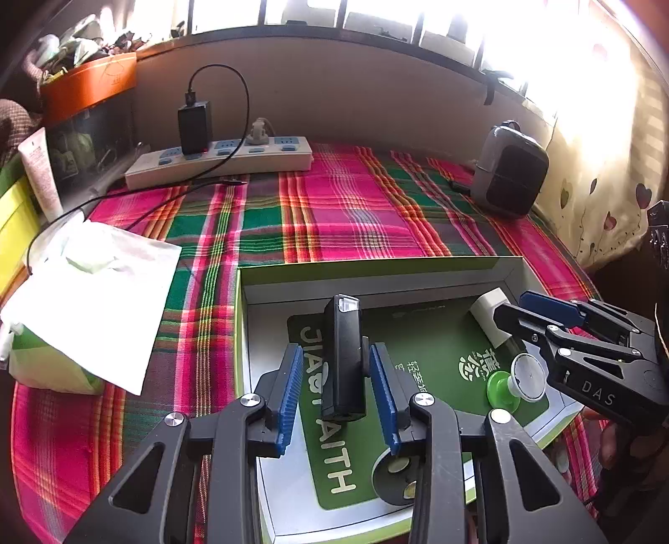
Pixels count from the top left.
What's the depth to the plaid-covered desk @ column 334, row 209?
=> The depth is 0.258 metres.
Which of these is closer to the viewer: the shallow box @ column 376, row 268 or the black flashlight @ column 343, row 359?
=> I'd say the black flashlight.
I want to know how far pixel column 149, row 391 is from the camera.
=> 0.116 metres, roughly.
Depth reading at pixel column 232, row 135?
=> I'd estimate 0.398 metres.
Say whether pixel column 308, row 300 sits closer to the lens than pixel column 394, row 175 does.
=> yes
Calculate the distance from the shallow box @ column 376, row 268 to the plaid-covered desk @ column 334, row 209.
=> About 0.118 metres.
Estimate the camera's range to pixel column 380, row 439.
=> Looks like 0.121 metres.
